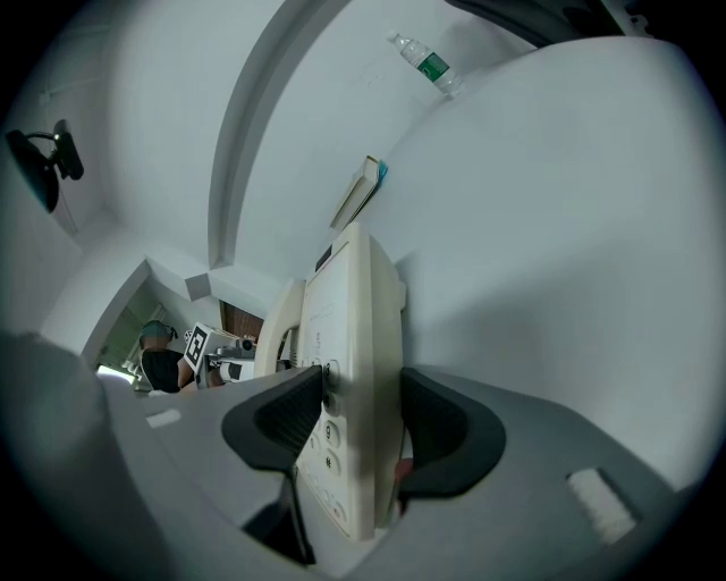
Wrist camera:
depth from camera for the telephone
[mm] Maybe 91 millimeters.
